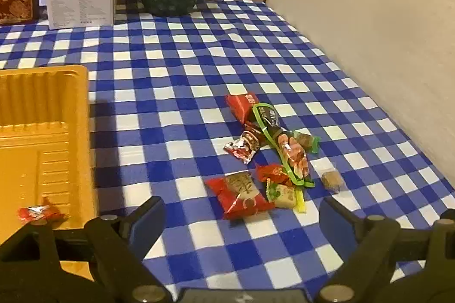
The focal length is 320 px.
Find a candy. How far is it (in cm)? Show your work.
Location: (241, 198)
Edges: (229, 174), (250, 215)
Size in pixels = √((250 − 229)² + (215 − 174)²) = 46 px
Real size ≈ 4.4 cm
Depth = focal length × real size ÷ size in pixels = 320 × 4.4 ÷ 46 = 30.6 cm
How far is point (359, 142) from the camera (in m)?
0.431
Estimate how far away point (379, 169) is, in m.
0.396
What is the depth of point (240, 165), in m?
0.357
